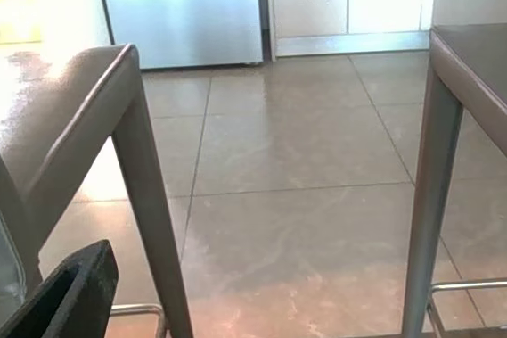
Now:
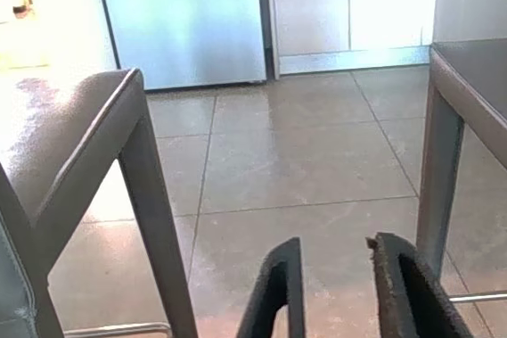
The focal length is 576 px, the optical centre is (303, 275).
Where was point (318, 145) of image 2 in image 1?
[314, 129]
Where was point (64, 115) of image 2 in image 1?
[57, 89]
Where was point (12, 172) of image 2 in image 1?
[3, 147]
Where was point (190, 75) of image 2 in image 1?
[186, 55]
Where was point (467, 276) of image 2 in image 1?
[460, 263]
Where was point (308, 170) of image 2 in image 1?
[303, 154]
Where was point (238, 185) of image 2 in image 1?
[232, 167]
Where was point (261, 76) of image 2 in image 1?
[258, 57]
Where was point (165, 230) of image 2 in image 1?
[158, 210]
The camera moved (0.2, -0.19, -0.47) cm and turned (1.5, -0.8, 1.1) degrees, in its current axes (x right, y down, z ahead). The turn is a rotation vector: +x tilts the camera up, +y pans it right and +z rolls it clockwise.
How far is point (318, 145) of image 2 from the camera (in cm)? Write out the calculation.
Match in image 1: (314, 129)
Lens distortion: small
Corrected for the turn = (314, 129) rotated by (-1.5, 0.8, -1.1) degrees = (319, 145)
Disparity in x = 319 - 318 = 1 px, too small to triangulate
Estimated depth: about 187.9 cm
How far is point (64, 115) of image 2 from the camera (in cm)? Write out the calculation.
Match in image 1: (57, 89)
Lens distortion: small
Corrected for the turn = (57, 89) rotated by (-1.5, 0.8, -1.1) degrees = (65, 111)
Disparity in y = 111 - 115 = -4 px, too small to triangulate
Estimated depth: about 55.3 cm
